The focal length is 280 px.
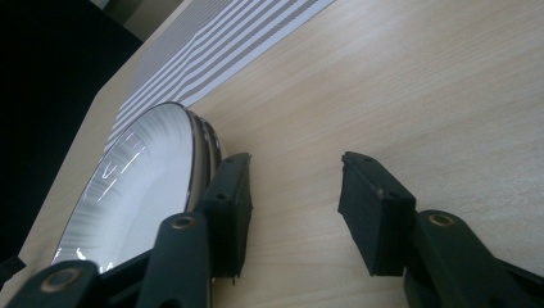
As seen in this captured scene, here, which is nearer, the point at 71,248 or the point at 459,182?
the point at 459,182

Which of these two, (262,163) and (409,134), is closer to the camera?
(409,134)

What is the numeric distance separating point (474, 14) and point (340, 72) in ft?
0.236

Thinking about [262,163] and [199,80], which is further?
[199,80]

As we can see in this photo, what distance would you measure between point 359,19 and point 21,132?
1.589 m

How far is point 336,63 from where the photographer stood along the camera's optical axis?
0.185m

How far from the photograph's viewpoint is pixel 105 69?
1448mm

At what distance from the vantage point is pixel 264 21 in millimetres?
280

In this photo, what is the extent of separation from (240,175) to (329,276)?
2.84 inches

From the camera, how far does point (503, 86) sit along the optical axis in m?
0.115

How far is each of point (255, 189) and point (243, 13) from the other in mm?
236

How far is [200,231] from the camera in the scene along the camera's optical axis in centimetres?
6.5

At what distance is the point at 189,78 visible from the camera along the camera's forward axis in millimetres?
345

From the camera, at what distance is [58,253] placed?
228mm

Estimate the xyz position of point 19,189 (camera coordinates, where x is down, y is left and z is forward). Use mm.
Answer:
(155, 1095, 1205)

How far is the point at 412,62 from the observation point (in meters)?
0.148

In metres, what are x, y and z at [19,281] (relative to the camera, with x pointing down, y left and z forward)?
(0.209, 0.411, 0.454)
